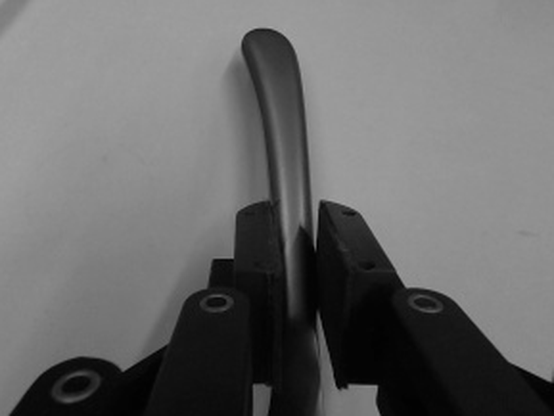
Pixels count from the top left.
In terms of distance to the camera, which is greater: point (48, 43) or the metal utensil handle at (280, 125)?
point (48, 43)
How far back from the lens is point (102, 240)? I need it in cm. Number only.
12.5
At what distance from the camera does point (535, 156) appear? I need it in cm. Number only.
15.5
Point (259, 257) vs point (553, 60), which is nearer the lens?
point (259, 257)
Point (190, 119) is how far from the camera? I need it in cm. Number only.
14.7
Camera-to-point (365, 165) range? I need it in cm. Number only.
14.6
